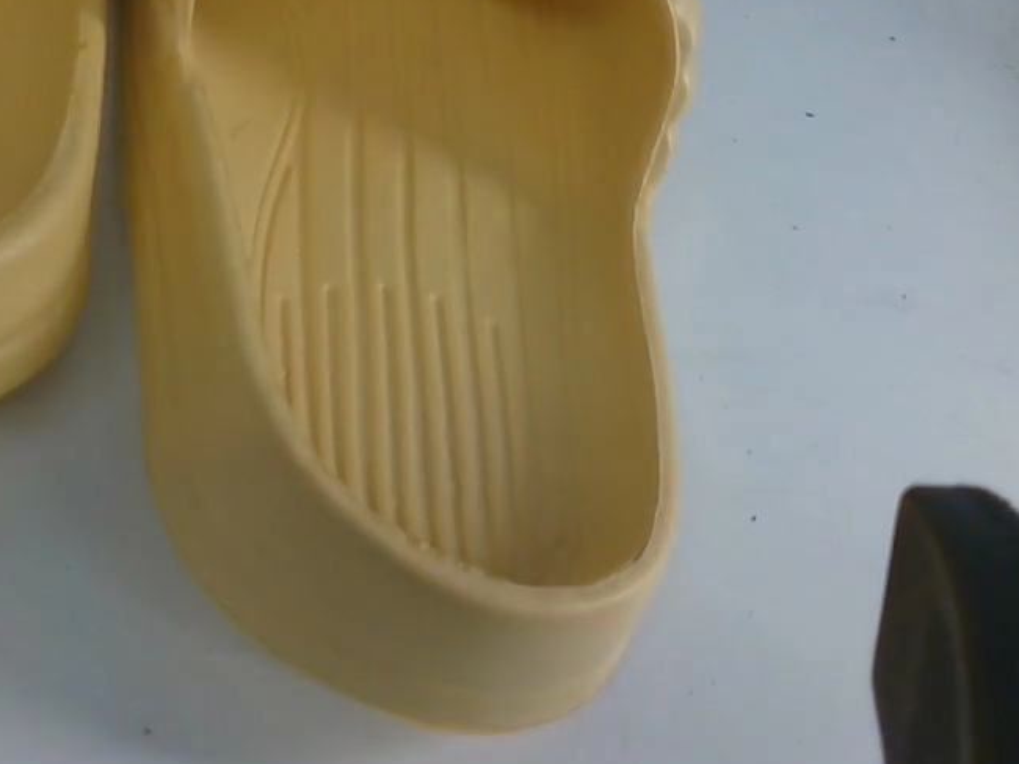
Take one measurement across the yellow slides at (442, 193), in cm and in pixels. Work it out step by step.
Physical size ≈ 8.9 cm
Endpoints: (129, 180), (649, 203)
Apparent size = √((649 − 129)² + (203 − 180)²) = 521 px
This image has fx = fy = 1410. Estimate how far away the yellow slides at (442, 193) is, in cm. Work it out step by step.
Depth = focal length × physical size ÷ apparent size = 1410 × 8.9 ÷ 521 = 24.1 cm
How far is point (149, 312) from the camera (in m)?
0.209
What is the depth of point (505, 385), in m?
0.224
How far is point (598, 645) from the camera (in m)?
0.189
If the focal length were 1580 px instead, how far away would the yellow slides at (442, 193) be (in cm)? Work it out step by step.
Depth = focal length × physical size ÷ apparent size = 1580 × 8.9 ÷ 521 = 27.0 cm
